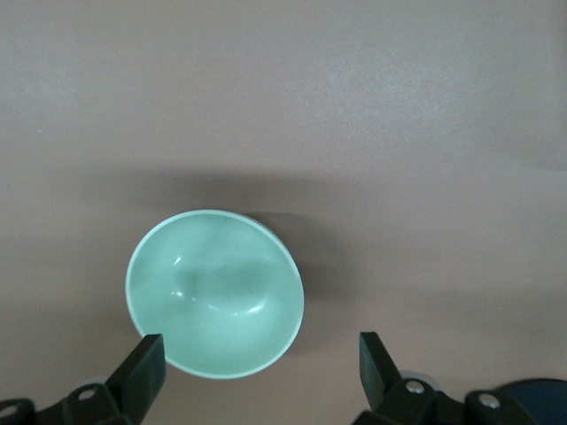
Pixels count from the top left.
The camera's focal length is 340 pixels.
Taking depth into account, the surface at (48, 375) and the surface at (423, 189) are 404mm apart.
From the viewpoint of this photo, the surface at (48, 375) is 346mm away.
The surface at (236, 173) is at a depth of 283mm.
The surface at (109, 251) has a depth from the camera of 309mm.
